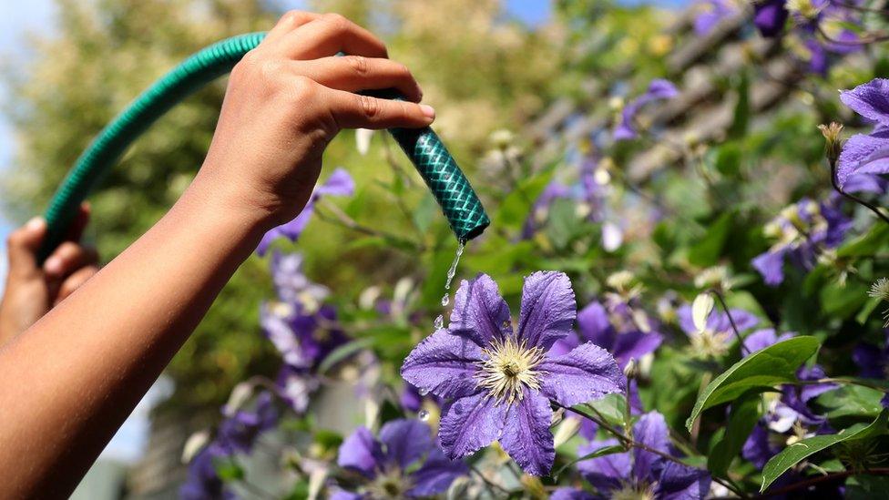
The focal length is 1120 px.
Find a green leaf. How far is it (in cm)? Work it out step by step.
Pixel: (756, 373)
Edges: (685, 423), (817, 340)
Size in pixels = √((817 - 685)² + (423 - 340)²) = 156 px
Physical size ≈ 8.3 cm
Distance from the camera = focal length × physical size / size in pixels = 1120 × 8.3 / 156 = 59.6 cm
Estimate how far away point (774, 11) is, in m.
0.87
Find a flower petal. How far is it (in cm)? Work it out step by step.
Pixel: (580, 375)
Edges: (540, 381), (622, 372)
Size in pixels = √((622 - 540)² + (381 - 372)²) = 82 px
Physical size ≈ 4.3 cm
Distance from the camera = focal length × physical size / size in pixels = 1120 × 4.3 / 82 = 58.7 cm
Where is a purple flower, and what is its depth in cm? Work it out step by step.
Pixel: (509, 370)
Edges: (444, 408), (573, 322)
Size in pixels = √((573 - 444)² + (408 - 322)²) = 155 px
Physical size ≈ 8.2 cm
Distance from the camera = focal length × physical size / size in pixels = 1120 × 8.2 / 155 = 59.3 cm
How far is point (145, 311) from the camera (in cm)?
53.6
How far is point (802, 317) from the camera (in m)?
0.78
